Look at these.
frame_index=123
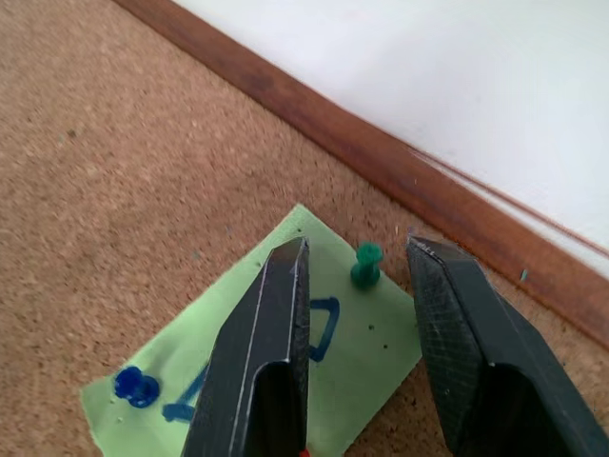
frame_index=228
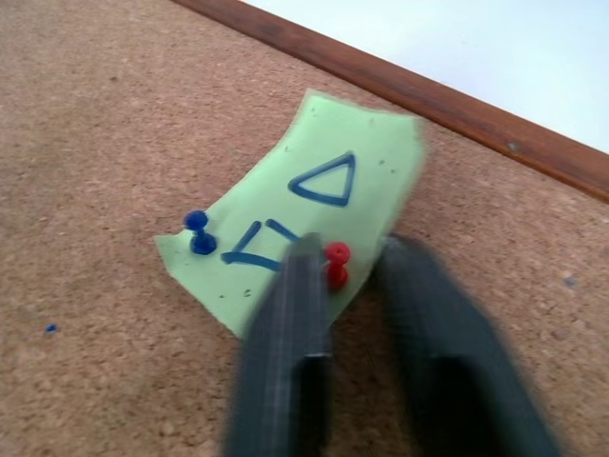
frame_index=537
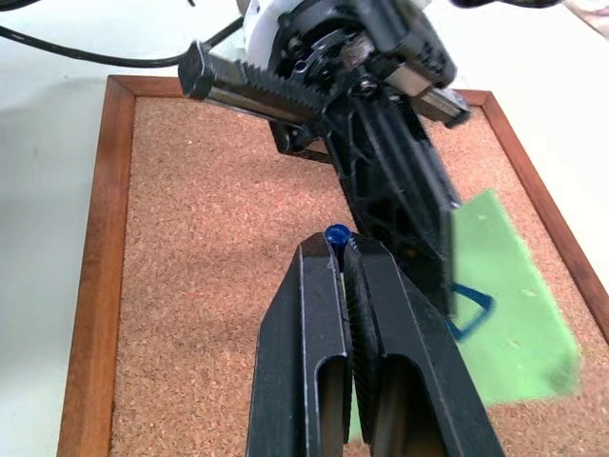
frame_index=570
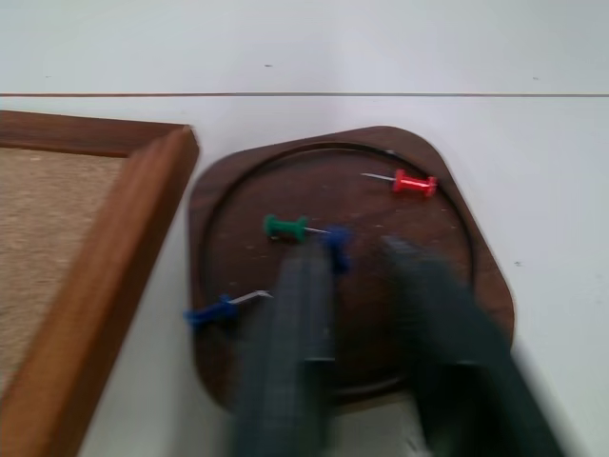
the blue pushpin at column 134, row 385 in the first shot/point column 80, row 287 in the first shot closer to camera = The blue pushpin at column 134, row 385 in the first shot.
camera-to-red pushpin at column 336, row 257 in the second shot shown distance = 88 mm.
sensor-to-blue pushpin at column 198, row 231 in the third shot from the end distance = 101 mm.
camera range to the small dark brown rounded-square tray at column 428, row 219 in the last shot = 125 mm.
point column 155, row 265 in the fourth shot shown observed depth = 124 mm.
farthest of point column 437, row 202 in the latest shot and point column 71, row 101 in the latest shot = Point column 71, row 101 in the latest shot.
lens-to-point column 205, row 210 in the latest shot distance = 127 mm.
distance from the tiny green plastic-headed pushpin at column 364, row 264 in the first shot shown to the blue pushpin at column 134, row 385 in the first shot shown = 61 mm.
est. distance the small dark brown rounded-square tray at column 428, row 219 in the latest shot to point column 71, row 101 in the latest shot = 163 mm.
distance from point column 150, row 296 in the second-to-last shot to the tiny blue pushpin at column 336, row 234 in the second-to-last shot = 122 mm.
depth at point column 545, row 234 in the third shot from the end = 106 mm.
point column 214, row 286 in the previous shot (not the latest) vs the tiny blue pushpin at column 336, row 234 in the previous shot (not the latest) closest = The tiny blue pushpin at column 336, row 234 in the previous shot (not the latest).
